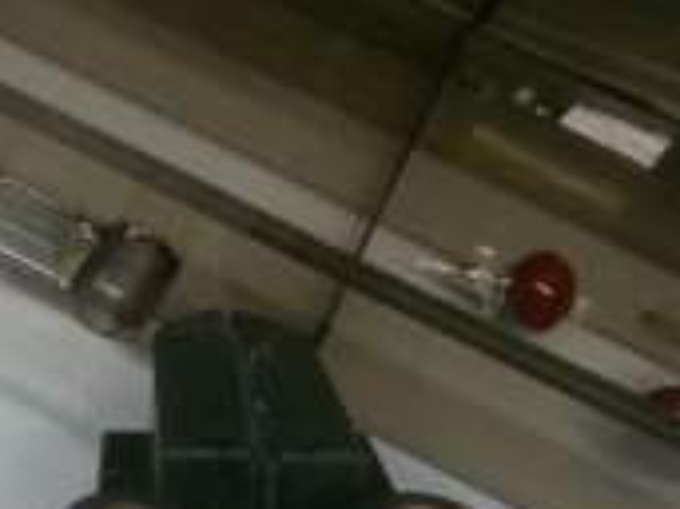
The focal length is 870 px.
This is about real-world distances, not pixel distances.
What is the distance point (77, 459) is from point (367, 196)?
0.199 ft

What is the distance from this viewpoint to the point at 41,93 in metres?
0.131

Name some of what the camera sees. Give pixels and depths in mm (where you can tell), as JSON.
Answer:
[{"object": "bottom drawer", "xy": [153, 125], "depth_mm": 134}, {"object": "small clear bar handle", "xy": [29, 236]}]

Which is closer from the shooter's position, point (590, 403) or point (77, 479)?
point (590, 403)

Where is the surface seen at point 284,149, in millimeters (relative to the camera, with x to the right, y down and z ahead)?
(-9, -16, 138)

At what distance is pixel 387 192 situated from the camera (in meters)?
0.140

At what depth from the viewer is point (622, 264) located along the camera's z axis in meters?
0.146

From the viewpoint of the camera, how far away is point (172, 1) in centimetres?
14.7

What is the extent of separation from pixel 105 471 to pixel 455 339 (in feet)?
0.116

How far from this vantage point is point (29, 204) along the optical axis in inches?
3.59

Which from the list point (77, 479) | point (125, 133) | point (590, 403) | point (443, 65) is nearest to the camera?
point (590, 403)

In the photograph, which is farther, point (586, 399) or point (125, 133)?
point (125, 133)

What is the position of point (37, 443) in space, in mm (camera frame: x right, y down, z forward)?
(-38, 24, 103)

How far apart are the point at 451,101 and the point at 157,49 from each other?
0.161 ft

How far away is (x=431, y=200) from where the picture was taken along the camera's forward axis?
0.142 m

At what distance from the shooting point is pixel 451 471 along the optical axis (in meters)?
0.102

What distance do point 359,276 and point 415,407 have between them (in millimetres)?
19

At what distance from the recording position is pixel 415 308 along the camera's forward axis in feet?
0.270
